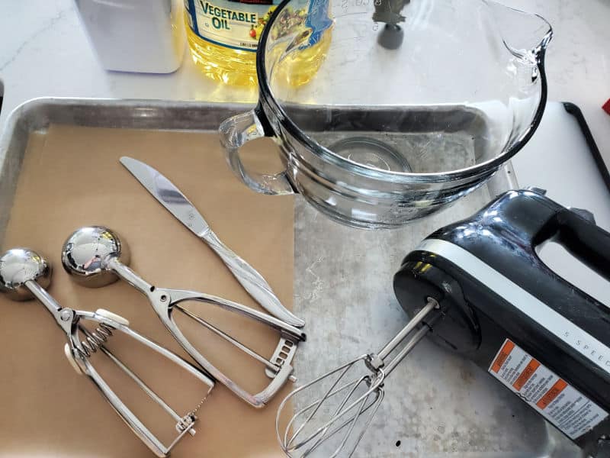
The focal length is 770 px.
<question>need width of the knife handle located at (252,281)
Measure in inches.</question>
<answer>0.8 in.</answer>
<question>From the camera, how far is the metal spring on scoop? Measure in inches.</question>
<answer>25.9 in.</answer>
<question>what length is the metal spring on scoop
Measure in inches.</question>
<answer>1.4 in.</answer>
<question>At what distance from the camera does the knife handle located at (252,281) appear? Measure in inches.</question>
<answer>27.5 in.</answer>
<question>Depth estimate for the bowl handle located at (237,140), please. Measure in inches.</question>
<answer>25.7 in.</answer>
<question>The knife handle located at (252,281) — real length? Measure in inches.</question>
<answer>4.7 in.</answer>
